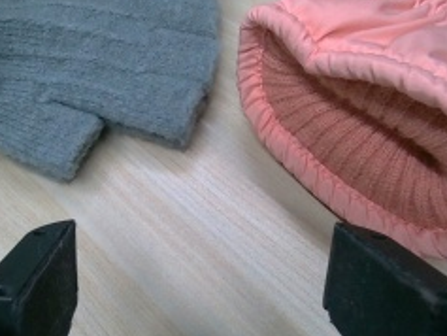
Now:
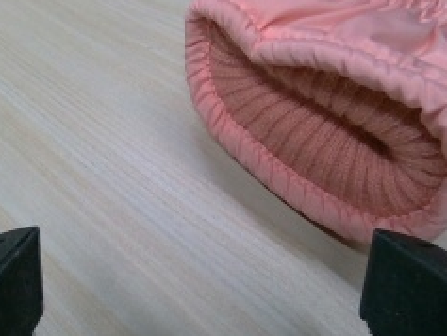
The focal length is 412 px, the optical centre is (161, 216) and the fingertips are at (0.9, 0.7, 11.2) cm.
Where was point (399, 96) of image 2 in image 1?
out of view
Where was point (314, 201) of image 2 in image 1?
[358, 209]
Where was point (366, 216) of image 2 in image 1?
[411, 226]
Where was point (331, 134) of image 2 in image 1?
[380, 145]
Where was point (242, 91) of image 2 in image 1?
[292, 98]
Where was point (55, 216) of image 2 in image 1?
[105, 210]
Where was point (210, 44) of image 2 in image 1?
[263, 51]
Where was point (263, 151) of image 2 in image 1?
[309, 158]
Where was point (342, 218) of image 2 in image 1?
[386, 227]
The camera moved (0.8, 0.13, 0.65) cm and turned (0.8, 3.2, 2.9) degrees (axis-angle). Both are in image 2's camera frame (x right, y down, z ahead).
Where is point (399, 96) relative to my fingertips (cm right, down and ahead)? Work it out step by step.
In image 1: out of view, so can't triangulate
Estimated depth: about 9.1 cm
Right of the camera = (x - centre x) * depth / focal length = (399 - 161) * 9.1 / 412 = 5.3 cm
Down from the camera = (y - centre y) * depth / focal length = (96 - 216) * 9.1 / 412 = -2.7 cm
Offset = (right, down, depth) - fingertips = (5.3, -2.7, 9.1) - (0.9, 0.7, 11.2) = (4.4, -3.4, -2.1) cm
Between the fingers? no
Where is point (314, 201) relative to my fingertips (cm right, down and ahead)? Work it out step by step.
In image 1: (358, 209)
Lens distortion: small, but the shift is too small to rely on once the turn is undone
Estimated depth: about 12.7 cm
Right of the camera = (x - centre x) * depth / focal length = (314 - 161) * 12.7 / 412 = 4.7 cm
Down from the camera = (y - centre y) * depth / focal length = (201 - 216) * 12.7 / 412 = -0.5 cm
Offset = (right, down, depth) - fingertips = (4.7, -0.5, 12.7) - (0.9, 0.7, 11.2) = (3.8, -1.2, 1.5) cm
Between the fingers? no
